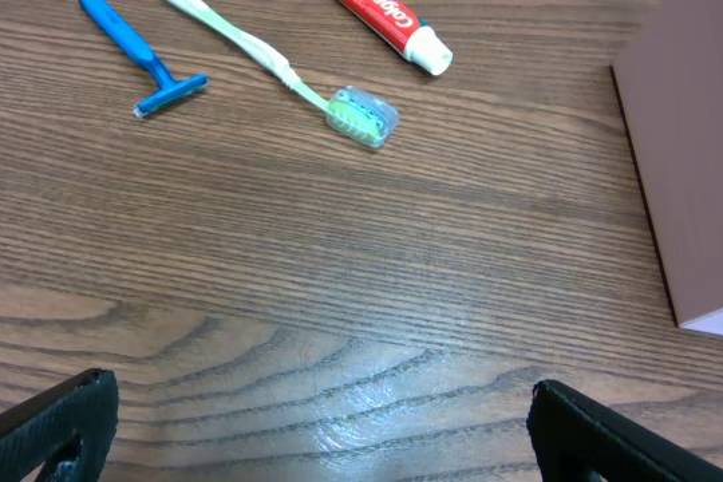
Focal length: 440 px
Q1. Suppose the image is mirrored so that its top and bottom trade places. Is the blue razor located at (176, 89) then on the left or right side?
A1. left

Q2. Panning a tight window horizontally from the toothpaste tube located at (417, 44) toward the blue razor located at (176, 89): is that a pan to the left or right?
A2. left

